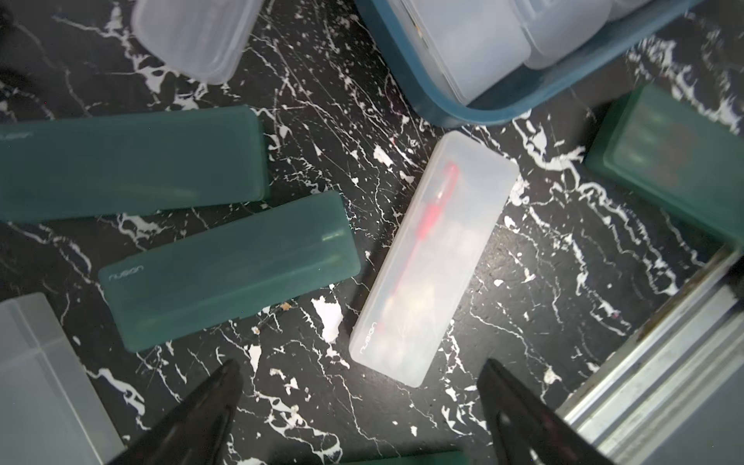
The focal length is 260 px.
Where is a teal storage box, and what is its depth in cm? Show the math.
Pixel: (207, 279)
Endpoints: (112, 312), (351, 231)
Span in the image = √((351 - 112)² + (312 - 231)²) = 252 px
True span ≈ 19.3 cm
Depth = focal length · true span / span in the image = 260 · 19.3 / 252 = 19.9 cm
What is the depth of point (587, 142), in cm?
24.0
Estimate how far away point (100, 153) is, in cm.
19.4
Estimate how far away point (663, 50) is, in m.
0.239
